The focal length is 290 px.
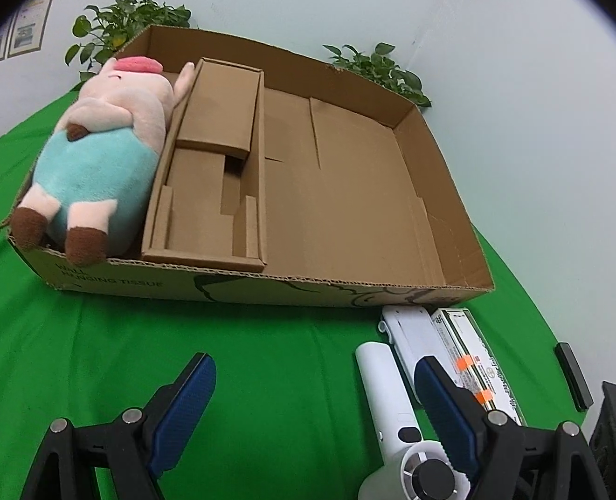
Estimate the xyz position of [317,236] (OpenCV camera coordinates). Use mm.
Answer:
(9, -14, 289)

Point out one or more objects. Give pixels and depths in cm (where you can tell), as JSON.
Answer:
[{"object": "cardboard insert", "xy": [211, 174], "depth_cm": 22.5}, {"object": "case", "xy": [411, 337], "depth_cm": 25.0}, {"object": "dark bar", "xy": [572, 374]}, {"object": "plush pig", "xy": [99, 160], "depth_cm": 12.9}, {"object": "fan", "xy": [388, 398], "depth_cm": 18.5}, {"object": "tray", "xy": [360, 216], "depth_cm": 32.7}]

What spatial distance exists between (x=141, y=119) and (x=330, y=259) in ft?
0.684

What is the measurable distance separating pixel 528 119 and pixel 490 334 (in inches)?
23.47

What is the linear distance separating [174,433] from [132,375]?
0.392 feet

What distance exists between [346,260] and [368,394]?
136 millimetres

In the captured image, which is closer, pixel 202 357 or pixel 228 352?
pixel 202 357

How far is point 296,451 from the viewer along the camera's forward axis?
164 mm

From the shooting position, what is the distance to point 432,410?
8.5 cm

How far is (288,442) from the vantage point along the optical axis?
0.167m

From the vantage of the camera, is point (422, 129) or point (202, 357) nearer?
point (202, 357)

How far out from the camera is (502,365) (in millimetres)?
311

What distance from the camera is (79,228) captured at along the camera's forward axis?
4.56 inches

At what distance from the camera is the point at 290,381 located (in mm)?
203

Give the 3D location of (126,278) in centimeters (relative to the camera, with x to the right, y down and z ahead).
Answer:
(-11.5, 1.5, 15.6)

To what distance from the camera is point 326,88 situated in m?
0.389

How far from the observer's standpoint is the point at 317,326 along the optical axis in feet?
0.815

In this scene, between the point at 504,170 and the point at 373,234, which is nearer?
the point at 373,234
